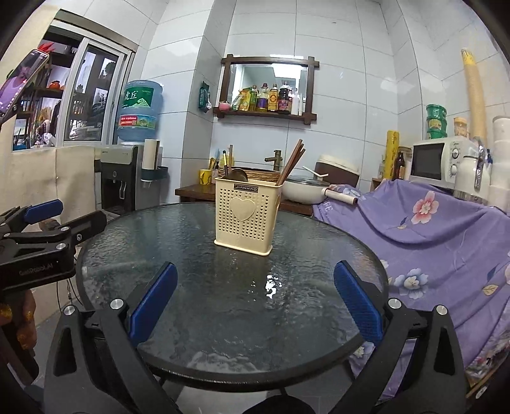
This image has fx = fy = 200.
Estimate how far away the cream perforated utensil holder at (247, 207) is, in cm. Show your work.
Actual span: about 13.4 cm
Edge pixels: (215, 211), (275, 220)
Span in the image = sqrt((275 - 215)^2 + (220 - 211)^2) = 61 px
Distance from the camera = focal length * actual span / span in the image = 200 * 13.4 / 61 = 43.9 cm
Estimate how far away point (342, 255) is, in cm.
45.7
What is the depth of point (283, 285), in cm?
32.6
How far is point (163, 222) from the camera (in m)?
0.56
